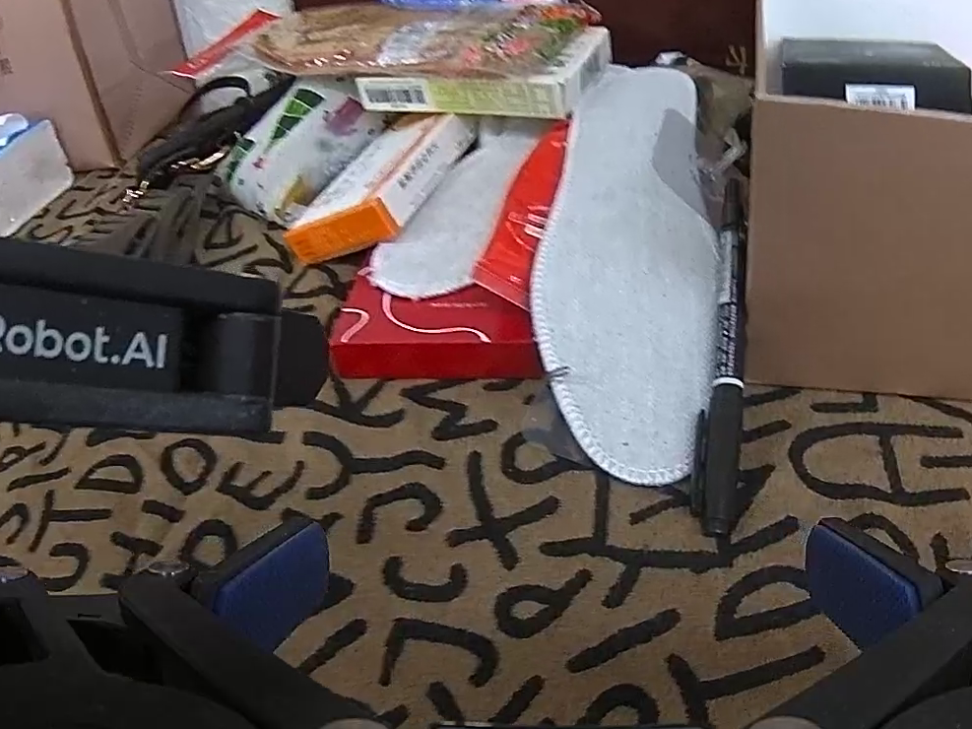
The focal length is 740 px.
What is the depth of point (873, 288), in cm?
23.1
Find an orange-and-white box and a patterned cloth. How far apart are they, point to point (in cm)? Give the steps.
Orange-and-white box: pixel (400, 168), depth: about 32.3 cm
Patterned cloth: pixel (503, 581), depth: about 21.4 cm
Offset across the image: about 16.3 cm
Depth offset = 32.3 - 21.4 = 10.9 cm
Total distance = sqrt(offset across the image^2 + depth offset^2) = sqrt(16.3^2 + 10.9^2) = 19.6 cm
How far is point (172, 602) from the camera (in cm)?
7.7
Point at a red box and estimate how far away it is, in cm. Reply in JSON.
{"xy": [471, 333], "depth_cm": 27.6}
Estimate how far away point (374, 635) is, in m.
0.202
